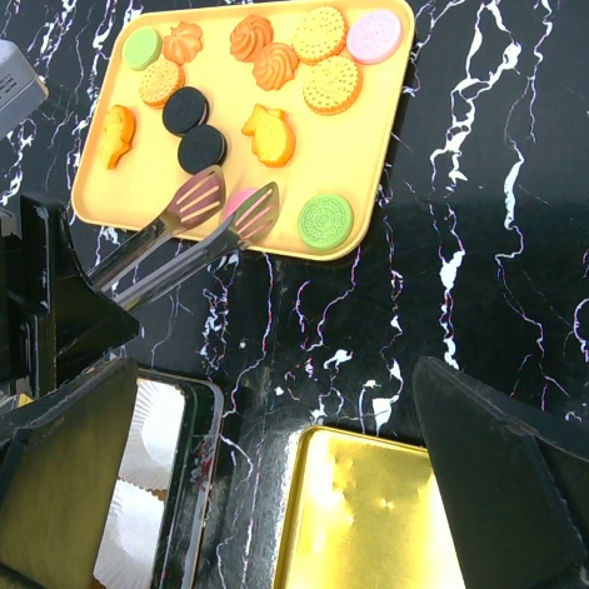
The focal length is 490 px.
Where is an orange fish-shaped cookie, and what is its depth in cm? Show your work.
Location: (275, 140)
Edge pixels: (253, 144), (288, 125)
Size in the image = sqrt((288 - 253)**2 + (144 - 125)**2) = 40 px
Real size ~ 3.3 cm
Depth = focal length * real size / size in the image = 490 * 3.3 / 40 = 40.4 cm
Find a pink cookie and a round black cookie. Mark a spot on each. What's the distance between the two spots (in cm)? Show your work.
Pink cookie: at (375, 36), depth ~ 38.6 cm
Round black cookie: at (186, 111), depth ~ 44.8 cm
Offset in the image plane ~ 16.5 cm
Depth offset = 44.8 - 38.6 = 6.2 cm
Straight-line distance = sqrt(offset in the image plane**2 + depth offset**2) = sqrt(16.5**2 + 6.2**2) = 17.6 cm
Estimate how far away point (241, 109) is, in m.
0.435
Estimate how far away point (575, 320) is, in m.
0.308
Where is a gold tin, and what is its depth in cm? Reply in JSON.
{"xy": [367, 537], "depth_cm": 33.7}
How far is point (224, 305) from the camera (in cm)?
41.3
